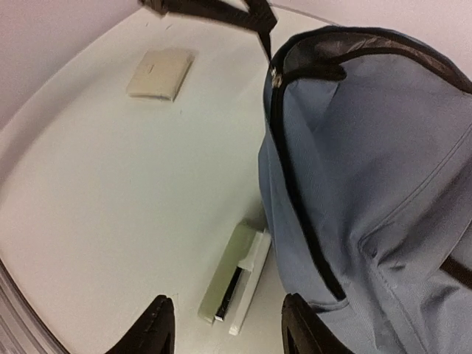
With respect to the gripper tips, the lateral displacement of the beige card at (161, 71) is 10.8 cm left.
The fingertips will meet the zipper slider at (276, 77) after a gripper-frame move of 3.3 cm right, 7.5 cm up and 13.5 cm forward.
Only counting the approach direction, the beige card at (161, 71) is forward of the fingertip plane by 33.1 cm.
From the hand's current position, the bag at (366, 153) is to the right.
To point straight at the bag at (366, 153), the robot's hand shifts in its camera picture up.
